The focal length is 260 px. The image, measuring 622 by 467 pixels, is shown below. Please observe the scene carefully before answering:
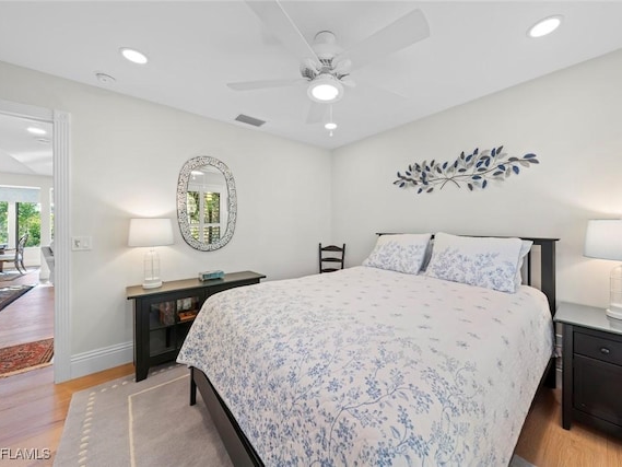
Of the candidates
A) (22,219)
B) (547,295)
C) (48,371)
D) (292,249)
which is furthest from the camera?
(22,219)

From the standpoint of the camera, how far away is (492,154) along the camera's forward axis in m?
2.48

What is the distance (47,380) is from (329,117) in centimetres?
370

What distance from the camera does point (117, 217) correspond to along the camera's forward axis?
2671 millimetres

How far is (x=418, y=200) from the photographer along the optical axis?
10.3ft

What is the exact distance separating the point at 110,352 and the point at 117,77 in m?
2.52

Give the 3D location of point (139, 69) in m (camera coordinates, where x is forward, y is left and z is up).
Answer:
(2.24, 1.39, 1.34)

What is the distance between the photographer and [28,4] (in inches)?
64.6

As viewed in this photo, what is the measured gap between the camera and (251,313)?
1592 millimetres

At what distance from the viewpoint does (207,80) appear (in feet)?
7.79

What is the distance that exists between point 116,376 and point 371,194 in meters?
3.44

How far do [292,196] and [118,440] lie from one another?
303 cm

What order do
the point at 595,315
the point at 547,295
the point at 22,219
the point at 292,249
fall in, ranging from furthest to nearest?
1. the point at 22,219
2. the point at 292,249
3. the point at 547,295
4. the point at 595,315

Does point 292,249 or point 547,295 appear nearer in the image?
point 547,295

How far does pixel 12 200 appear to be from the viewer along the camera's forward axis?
7.47 m

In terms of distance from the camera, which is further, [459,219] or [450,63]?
[459,219]

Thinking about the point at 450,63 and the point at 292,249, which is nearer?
the point at 450,63

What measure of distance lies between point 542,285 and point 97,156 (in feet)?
13.5

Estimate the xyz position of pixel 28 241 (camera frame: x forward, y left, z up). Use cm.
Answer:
(804, 805, -22)

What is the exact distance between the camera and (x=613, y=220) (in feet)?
5.23

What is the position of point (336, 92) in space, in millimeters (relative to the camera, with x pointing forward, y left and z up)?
(1692, -171, 910)

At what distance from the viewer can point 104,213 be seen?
103 inches

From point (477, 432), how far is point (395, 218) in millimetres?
2724
